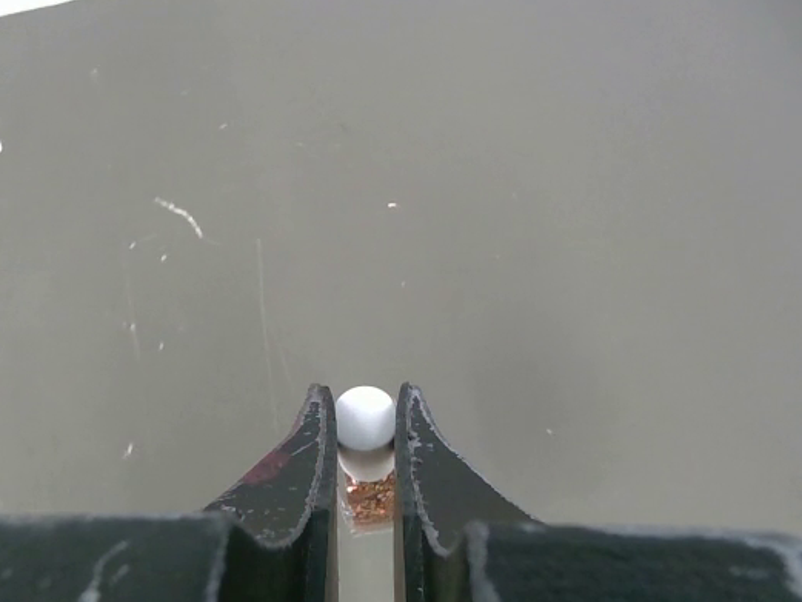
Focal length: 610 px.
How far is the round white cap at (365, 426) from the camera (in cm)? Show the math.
Real size ~ 1.4 cm
Endpoints: (365, 387), (365, 450)
Size in the image = 450 - 387 = 63 px
Distance from the camera = focal length * real size / size in the image = 610 * 1.4 / 63 = 13.6 cm
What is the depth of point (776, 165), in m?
0.34
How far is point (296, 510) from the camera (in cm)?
7.8
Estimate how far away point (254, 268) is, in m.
0.33
